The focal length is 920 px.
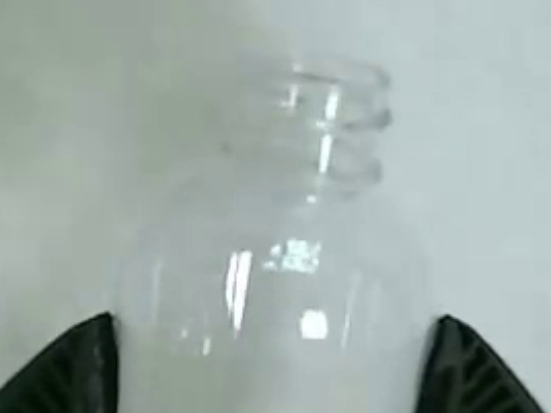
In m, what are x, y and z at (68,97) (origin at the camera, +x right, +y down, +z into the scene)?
(-0.033, -0.017, 0.151)

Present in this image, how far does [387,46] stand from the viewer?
153mm

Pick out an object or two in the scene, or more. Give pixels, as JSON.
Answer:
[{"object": "uncapped bottle", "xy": [290, 227]}]

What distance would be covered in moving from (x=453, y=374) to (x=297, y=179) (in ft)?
0.148

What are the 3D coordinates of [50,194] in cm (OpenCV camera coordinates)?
(-3.8, -0.2, 15.6)

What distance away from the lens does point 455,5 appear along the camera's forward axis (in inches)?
5.97

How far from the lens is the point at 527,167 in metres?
0.161

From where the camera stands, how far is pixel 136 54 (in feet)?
0.492

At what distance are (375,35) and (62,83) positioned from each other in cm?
5.1

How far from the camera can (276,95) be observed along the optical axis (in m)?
0.153

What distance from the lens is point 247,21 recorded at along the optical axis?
5.89 inches

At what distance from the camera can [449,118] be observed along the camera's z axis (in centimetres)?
15.7

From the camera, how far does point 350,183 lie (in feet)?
0.511

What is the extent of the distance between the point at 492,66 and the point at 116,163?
65mm
